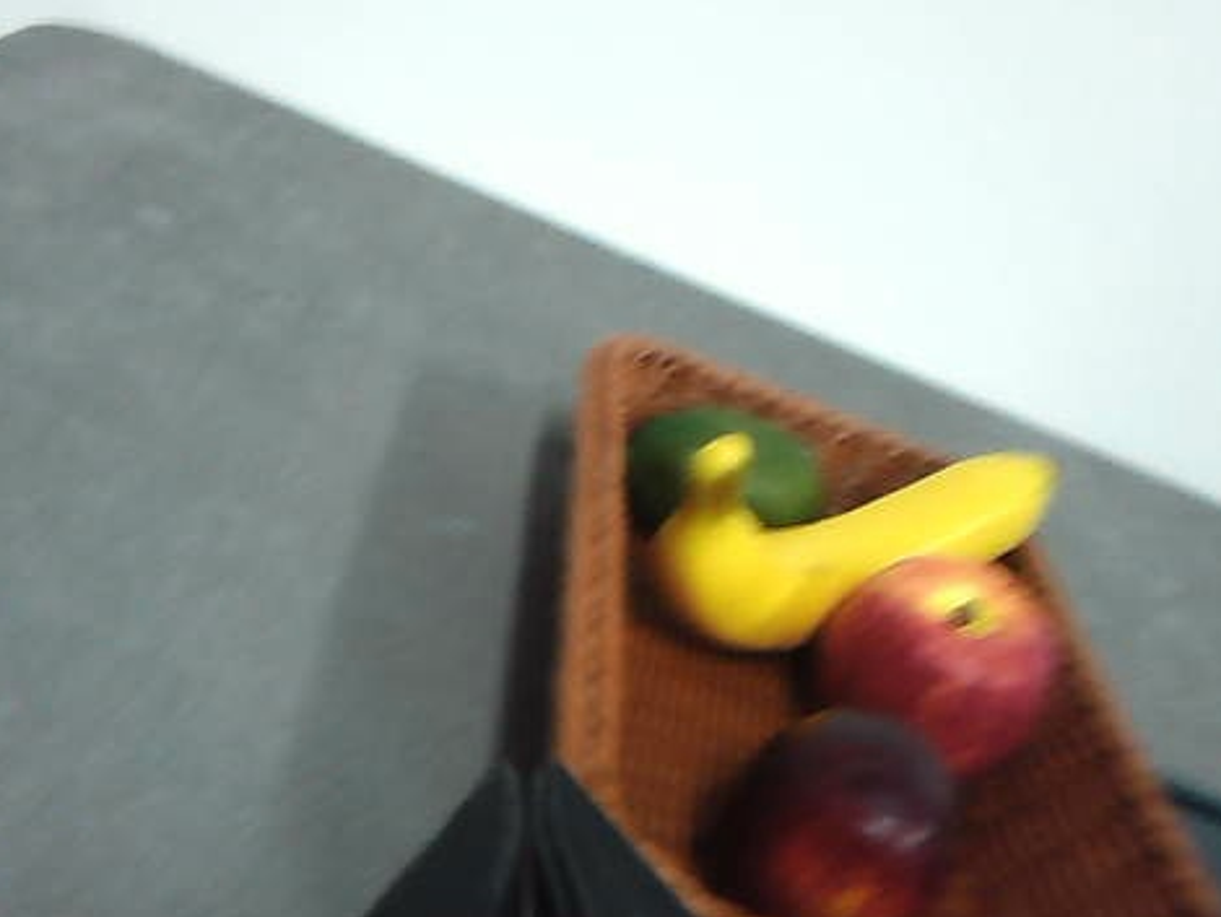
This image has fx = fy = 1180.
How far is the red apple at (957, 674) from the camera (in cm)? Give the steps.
Actual size ≈ 6.7 cm
Opposite edges: (866, 583), (1024, 741)
Size in the image = √((1024 − 866)² + (741 − 583)²) = 223 px
Distance = focal length × actual size / size in the image = 1180 × 6.7 / 223 = 35.5 cm
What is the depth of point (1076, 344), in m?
0.754
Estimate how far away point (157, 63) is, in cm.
67.5
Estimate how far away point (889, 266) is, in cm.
73.1
